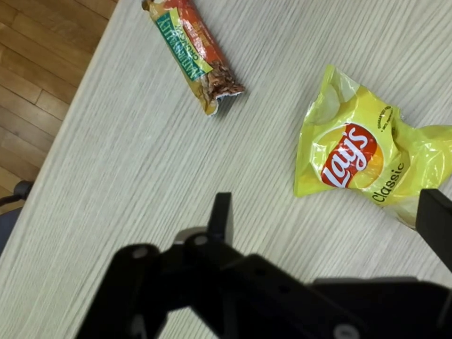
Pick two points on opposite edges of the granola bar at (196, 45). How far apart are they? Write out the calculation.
Physical span ≈ 4.0 cm
Edge pixels: (175, 59), (212, 37)
Span in pixels = sqrt((212 - 175)^2 + (59 - 37)^2) = 43 px
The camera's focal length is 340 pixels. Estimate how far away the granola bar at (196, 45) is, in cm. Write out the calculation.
Distance = focal length * physical span / span in pixels = 340 * 4.0 / 43 = 31.6 cm
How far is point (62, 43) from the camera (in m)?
1.11
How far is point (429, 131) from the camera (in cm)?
27.0
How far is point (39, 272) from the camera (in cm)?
37.4
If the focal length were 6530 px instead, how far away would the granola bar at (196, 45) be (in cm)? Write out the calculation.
Distance = focal length * physical span / span in pixels = 6530 * 4.0 / 43 = 607.4 cm
